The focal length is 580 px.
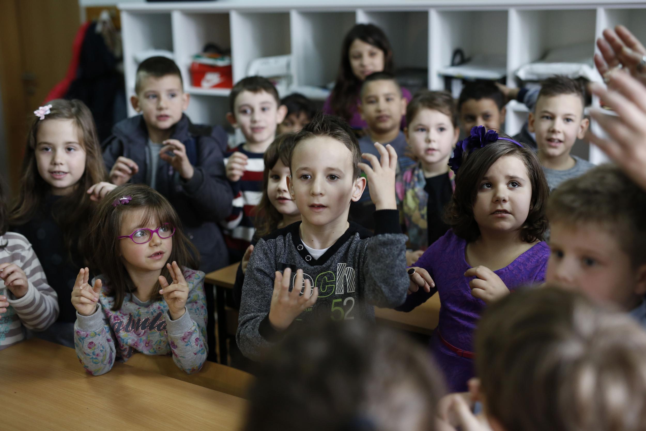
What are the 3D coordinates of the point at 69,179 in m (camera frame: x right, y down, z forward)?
(-0.92, -0.13, 2.10)

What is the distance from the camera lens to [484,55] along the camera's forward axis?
3.57m

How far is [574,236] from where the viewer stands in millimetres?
974

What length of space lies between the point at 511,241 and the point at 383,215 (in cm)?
48

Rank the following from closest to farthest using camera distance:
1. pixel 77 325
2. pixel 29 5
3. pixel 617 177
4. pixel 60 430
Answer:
pixel 617 177 < pixel 60 430 < pixel 77 325 < pixel 29 5

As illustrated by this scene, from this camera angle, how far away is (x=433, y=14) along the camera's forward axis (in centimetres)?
317

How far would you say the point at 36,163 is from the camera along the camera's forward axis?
84.4 inches

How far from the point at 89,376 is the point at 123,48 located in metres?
3.29

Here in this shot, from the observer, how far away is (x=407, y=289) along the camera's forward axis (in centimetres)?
131

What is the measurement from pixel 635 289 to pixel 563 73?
221 centimetres

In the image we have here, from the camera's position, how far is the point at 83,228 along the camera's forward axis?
6.78 ft

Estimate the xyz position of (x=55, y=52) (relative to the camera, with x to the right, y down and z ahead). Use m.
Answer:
(-2.34, -1.43, 5.05)

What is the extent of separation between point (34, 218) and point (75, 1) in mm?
3405

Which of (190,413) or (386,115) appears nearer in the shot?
(190,413)

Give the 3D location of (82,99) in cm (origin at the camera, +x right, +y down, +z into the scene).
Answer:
(-183, -88, 439)

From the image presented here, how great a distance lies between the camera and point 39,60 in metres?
5.17

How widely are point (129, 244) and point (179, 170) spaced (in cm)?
76

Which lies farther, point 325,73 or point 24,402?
point 325,73

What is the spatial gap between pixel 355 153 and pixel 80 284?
0.80 meters

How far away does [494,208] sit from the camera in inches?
58.7

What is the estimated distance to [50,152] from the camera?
209cm

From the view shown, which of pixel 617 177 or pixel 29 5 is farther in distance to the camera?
pixel 29 5

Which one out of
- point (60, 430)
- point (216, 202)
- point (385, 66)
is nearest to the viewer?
point (60, 430)
